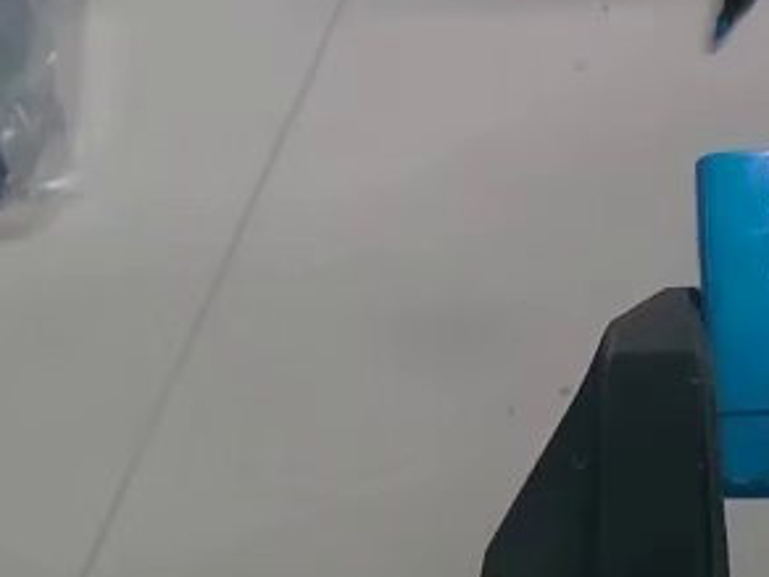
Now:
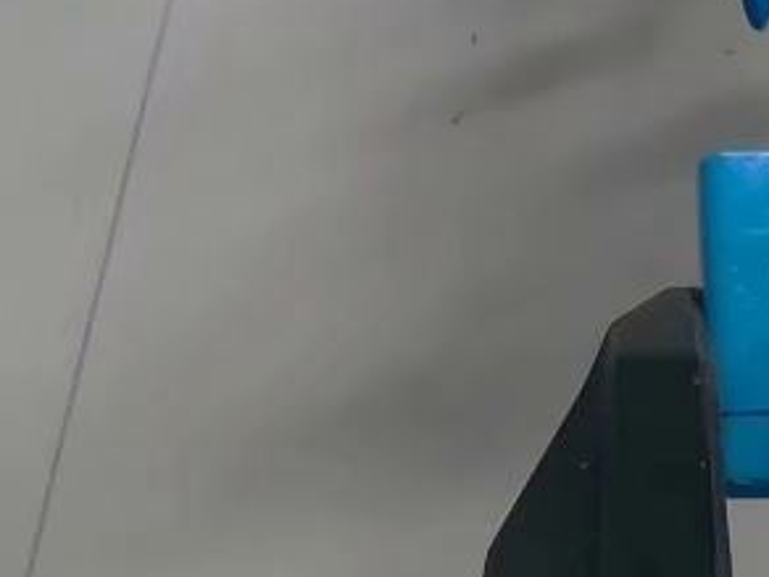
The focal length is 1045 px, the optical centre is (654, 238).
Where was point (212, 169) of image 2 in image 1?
[389, 55]
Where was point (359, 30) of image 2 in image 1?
out of view
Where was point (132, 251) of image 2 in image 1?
[319, 100]
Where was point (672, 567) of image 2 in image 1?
on the gripper
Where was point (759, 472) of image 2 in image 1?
on the gripper
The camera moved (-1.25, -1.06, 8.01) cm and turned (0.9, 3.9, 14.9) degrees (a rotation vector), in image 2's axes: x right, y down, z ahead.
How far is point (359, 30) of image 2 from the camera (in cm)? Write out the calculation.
Same point in image 1: out of view, so can't triangulate
Depth: about 26.6 cm
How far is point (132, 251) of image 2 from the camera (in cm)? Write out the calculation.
Same point in image 1: (319, 100)
Lens distortion: small
With the camera's turn undone = (319, 100) rotated by (-0.9, -3.9, -14.9) degrees = (217, 215)
Parallax in x = 217 - 132 = 85 px
Pixels from centre = 217 - 654 = -437 px
Depth = (focal length * move right - pixels from centre * move ahead) / parallax = (1045 * (-1.25) - (-437) * 8.01) / 85 = (-1306.25 - (-3500.37)) / 85 = 2194.12 / 85 = 25.8 cm
